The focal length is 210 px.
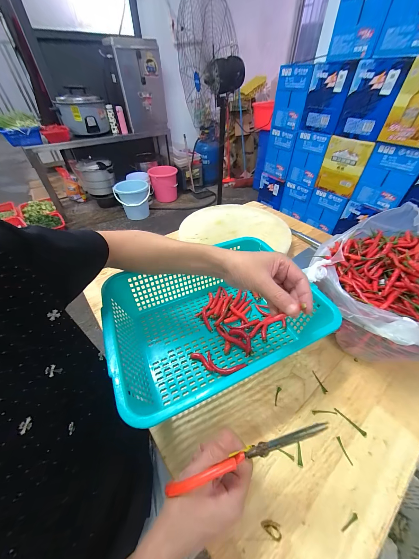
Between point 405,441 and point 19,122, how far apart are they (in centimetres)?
276.1

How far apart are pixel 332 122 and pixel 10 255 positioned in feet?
4.937

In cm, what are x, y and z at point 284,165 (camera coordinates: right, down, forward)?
(52.4, -80.1, 144.8)

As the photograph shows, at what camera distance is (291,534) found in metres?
0.265

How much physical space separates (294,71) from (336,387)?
1.573m

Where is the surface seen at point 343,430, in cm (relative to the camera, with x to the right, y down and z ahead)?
(22.0, 24.8, 33.9)

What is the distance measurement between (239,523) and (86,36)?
304.1 cm

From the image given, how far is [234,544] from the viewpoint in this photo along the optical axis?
0.257 meters

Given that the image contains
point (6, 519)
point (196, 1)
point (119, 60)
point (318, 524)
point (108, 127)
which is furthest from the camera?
point (108, 127)

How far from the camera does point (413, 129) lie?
0.872 meters

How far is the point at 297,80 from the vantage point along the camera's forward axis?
1.170m

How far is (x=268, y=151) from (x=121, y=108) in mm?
1615

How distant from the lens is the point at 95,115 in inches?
76.07

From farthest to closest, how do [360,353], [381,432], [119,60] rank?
[119,60]
[360,353]
[381,432]

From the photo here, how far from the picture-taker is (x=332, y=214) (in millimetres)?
1308

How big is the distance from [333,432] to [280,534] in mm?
155

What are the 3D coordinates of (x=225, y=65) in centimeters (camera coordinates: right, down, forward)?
(8.6, -116.7, 112.4)

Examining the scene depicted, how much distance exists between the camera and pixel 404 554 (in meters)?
0.685

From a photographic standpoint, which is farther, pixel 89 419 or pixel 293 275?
pixel 89 419

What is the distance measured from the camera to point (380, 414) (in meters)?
0.353

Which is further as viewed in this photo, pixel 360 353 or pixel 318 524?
pixel 360 353

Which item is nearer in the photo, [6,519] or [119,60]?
[6,519]

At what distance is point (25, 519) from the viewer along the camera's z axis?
0.202m
